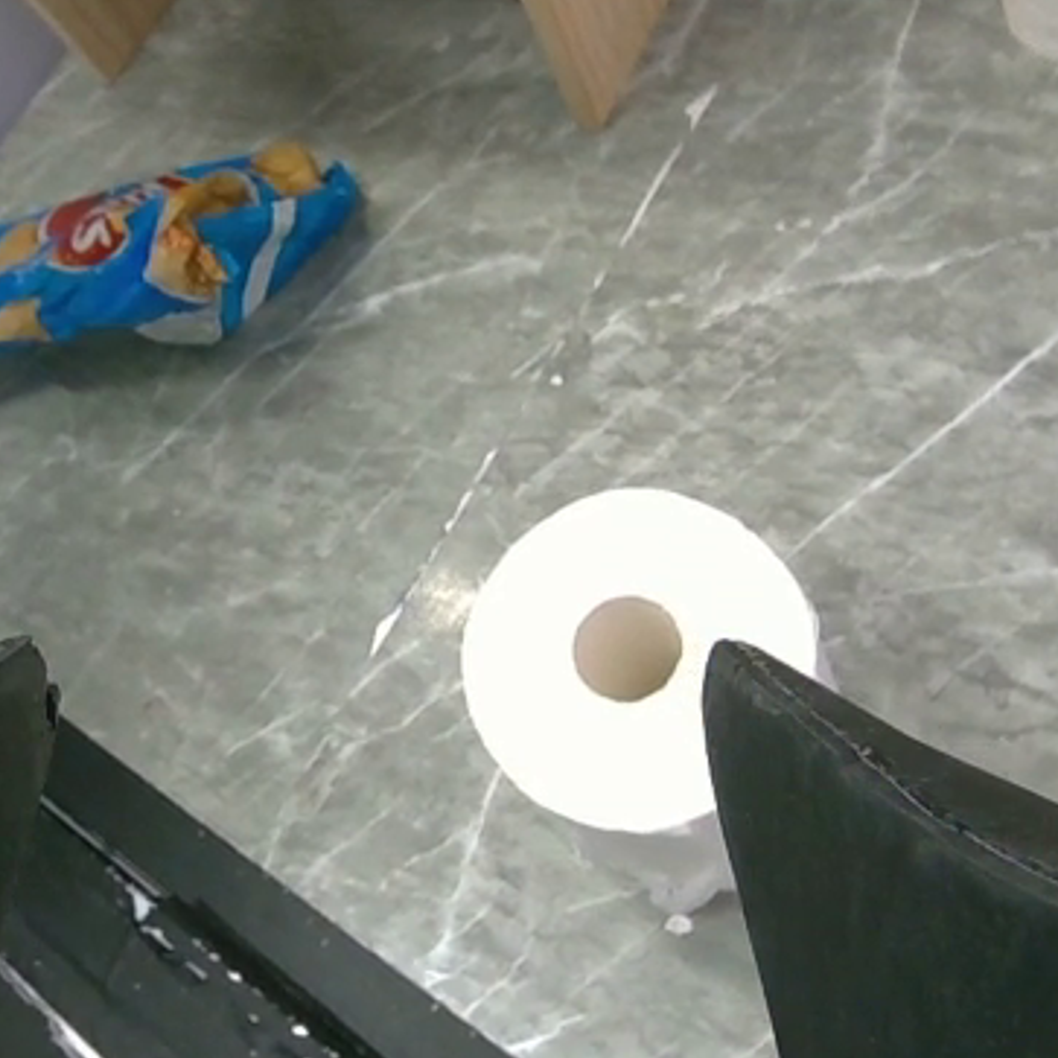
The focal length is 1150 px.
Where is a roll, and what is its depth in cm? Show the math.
Position in the image: (596, 628)
Endpoints: (549, 808), (757, 538)
Size in pixels = √((757 - 549)² + (808 - 538)²) = 341 px
True size ≈ 10.4 cm
Distance = focal length × true size / size in pixels = 1150 × 10.4 / 341 = 35.1 cm
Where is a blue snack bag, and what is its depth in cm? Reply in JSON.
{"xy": [179, 255], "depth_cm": 52.1}
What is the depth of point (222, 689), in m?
0.539
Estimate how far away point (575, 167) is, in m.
0.582
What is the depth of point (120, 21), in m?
0.788
